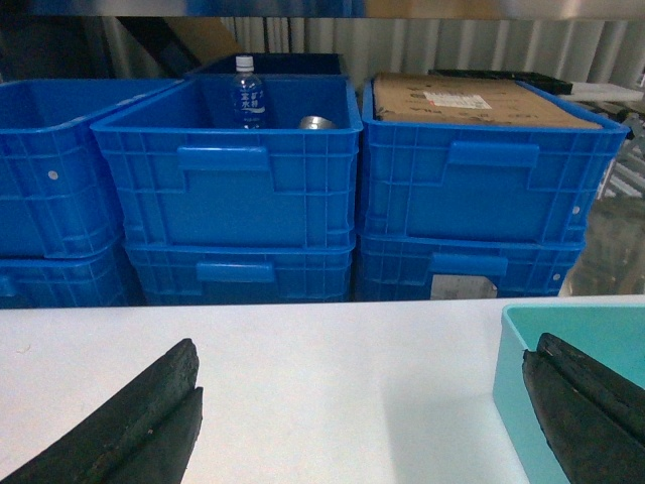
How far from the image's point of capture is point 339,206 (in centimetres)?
51.6

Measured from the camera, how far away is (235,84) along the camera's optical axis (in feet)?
2.464

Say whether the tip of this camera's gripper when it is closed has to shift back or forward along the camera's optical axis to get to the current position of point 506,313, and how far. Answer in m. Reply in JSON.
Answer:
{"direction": "forward", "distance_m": 0.254}

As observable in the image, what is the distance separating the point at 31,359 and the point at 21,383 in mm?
33

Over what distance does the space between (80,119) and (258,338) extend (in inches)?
12.98

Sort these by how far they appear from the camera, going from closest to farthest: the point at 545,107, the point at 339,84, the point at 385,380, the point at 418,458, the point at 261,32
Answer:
the point at 418,458 → the point at 385,380 → the point at 545,107 → the point at 339,84 → the point at 261,32

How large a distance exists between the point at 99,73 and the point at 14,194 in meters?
0.724

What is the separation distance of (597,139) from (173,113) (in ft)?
2.050

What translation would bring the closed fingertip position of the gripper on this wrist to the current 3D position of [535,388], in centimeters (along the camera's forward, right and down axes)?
(0.2, 4.3, 1.2)

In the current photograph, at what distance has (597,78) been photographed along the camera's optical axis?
1950 mm

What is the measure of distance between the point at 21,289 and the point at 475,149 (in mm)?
608

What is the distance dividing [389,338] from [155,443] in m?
0.408

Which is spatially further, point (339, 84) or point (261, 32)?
point (261, 32)

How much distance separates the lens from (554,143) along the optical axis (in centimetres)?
49.3

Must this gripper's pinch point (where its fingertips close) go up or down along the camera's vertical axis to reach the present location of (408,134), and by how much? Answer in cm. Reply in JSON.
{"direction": "up", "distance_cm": 16.8}

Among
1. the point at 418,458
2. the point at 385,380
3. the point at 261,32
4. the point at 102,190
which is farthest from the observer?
the point at 261,32

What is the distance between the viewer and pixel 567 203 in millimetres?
535

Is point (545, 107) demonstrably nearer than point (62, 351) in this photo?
No

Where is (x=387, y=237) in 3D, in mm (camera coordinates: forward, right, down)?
(570, 77, -21)

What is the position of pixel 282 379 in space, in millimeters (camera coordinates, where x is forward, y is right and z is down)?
(422, -51, 132)

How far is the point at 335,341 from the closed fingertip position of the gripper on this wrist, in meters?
0.378

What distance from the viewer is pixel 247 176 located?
48.9 cm

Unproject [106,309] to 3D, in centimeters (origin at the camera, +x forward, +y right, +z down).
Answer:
(51.5, -28.7, 7.1)

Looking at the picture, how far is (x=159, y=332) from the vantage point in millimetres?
478

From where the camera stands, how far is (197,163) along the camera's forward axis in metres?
0.466

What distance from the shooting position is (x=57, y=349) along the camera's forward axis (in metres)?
0.455
